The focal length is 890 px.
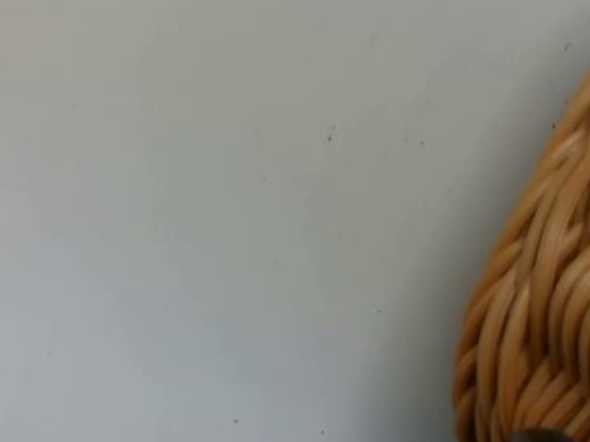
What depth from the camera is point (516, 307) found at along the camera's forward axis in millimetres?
160

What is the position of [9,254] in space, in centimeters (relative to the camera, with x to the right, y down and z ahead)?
(-5.8, 0.7, 18.3)

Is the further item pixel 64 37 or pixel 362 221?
pixel 362 221

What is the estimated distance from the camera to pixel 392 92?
22.7 cm

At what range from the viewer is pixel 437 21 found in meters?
0.231

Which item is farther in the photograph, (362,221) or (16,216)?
(362,221)

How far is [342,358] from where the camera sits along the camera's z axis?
0.764 ft

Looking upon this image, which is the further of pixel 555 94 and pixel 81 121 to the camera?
pixel 555 94

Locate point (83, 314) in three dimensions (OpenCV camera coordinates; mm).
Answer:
(-46, 20, 194)

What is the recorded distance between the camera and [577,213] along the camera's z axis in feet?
0.522

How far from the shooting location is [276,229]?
0.216 meters

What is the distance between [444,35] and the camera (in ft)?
0.766

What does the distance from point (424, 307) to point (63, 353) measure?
0.328 feet

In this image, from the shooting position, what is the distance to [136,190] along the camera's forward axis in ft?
0.641

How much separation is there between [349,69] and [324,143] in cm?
1.9

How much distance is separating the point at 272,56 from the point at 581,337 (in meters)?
0.100

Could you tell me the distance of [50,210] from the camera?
18.6cm

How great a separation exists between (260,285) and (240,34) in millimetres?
59

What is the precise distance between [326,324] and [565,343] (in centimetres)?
8.9

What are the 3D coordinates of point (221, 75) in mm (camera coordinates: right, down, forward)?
(-17, -33, 202)

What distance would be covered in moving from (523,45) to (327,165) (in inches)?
2.75
